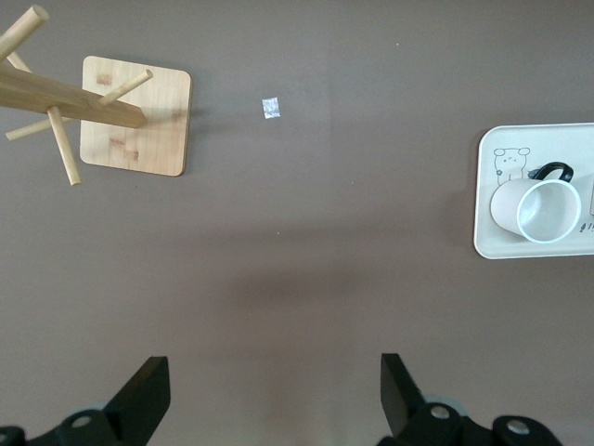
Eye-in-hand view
Where in the image can you see the small pale scrap? Write "n/a" for anything that's not in the picture.
column 270, row 108

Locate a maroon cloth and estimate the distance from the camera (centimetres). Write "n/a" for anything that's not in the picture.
n/a

Point to the cup. Write "n/a" for anything that's not in the picture.
column 538, row 206

